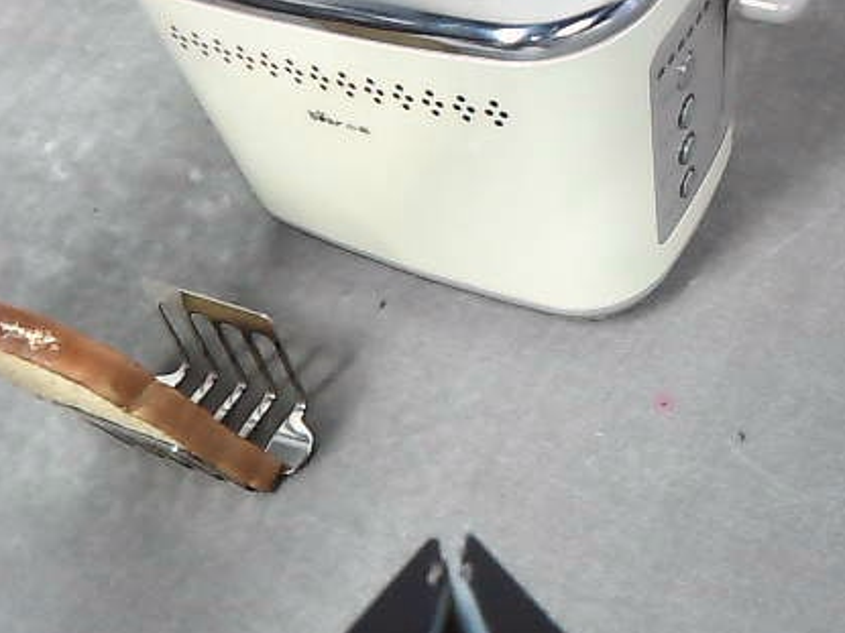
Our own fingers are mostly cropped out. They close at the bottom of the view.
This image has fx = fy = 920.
- jaw tip to the toaster located at (473, 90) distance: 245 mm
- the bread located at (49, 357) offset from the fingertips along pointing direction: 199 mm
- the bread located at (49, 357) horizontal side vs hand: Left
